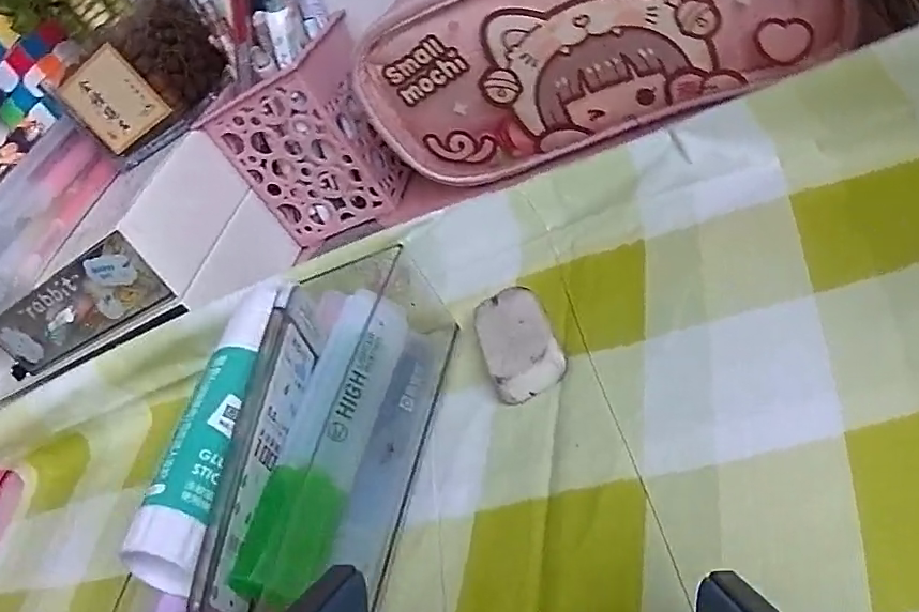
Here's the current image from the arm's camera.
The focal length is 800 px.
Prompt: 5cm wide hole, the eraser pass or not
Response: Yes.

Prompt: Using depth, how far is the box located at x=406, y=407 from the eraser located at x=518, y=348?
Response: 4.4cm.

